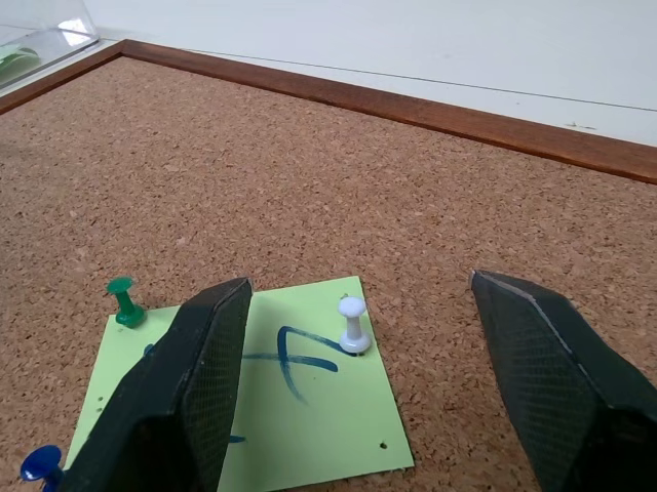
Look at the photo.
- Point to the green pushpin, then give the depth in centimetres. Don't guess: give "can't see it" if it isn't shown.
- (125, 301), 11.1 centimetres
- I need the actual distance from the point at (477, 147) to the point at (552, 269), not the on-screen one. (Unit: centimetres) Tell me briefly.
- Measured in 3D, the distance from the point at (477, 147) to the point at (552, 269) is 6.1 centimetres.
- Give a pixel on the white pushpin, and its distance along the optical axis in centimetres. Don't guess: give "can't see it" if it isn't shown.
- (352, 323), 9.6 centimetres
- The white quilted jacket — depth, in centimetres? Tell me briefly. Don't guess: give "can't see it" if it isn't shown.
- can't see it
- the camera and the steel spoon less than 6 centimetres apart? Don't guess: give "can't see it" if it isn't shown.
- can't see it
